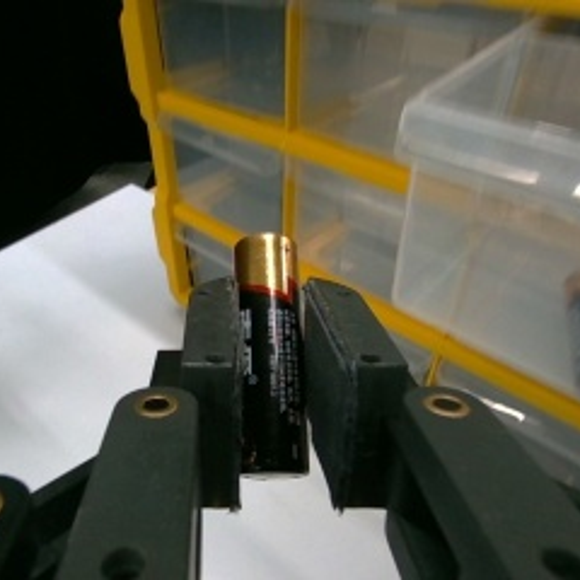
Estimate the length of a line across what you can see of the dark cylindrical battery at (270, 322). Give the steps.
True span ≈ 4.1 cm
Endpoints: (267, 235), (276, 474)
Span in the image = sqrt((276 - 267)^2 + (474 - 235)^2) = 239 px
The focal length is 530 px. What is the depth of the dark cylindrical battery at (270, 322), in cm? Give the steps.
Distance = focal length * true span / span in the image = 530 * 4.1 / 239 = 9.1 cm
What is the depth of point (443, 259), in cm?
17.3
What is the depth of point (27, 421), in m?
0.429
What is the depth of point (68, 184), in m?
1.590
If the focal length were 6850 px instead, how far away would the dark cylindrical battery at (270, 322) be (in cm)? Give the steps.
Distance = focal length * true span / span in the image = 6850 * 4.1 / 239 = 117.5 cm
